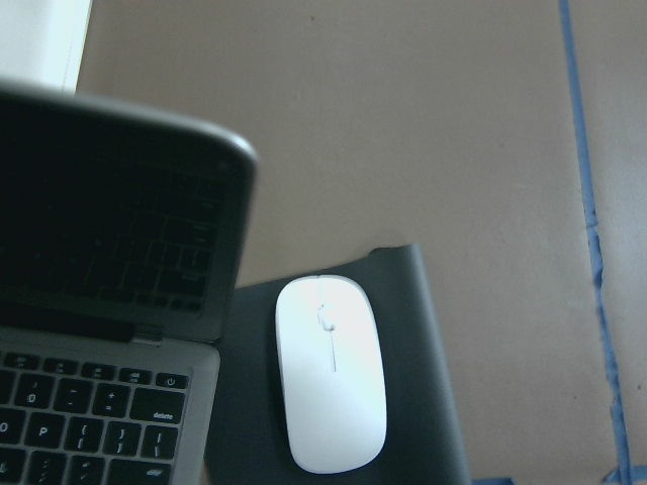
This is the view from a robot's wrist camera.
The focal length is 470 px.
Out of the spot at (616,343) and the spot at (251,268), which is closer in?
=> spot at (251,268)
Can you tell if the spot at (190,207) is more than 68 mm away from the camera? Yes or no?
=> yes
Is the spot at (514,289) farther from the camera than the spot at (380,363), or is it the other way around?
=> spot at (514,289)
